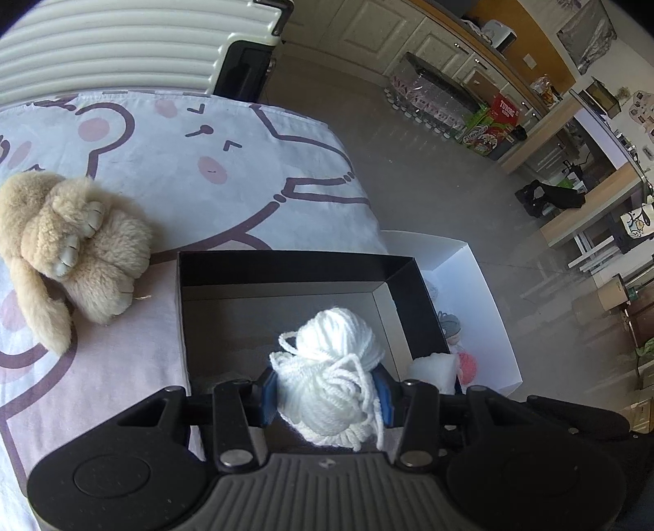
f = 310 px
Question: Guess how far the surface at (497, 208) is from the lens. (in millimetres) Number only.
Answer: 1133

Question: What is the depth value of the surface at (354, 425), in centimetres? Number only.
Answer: 12.6

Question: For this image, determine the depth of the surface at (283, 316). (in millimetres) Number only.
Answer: 259

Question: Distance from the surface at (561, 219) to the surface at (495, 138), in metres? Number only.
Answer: 0.562

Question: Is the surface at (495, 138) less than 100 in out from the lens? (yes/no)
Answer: yes

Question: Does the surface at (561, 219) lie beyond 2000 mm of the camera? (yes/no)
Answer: no

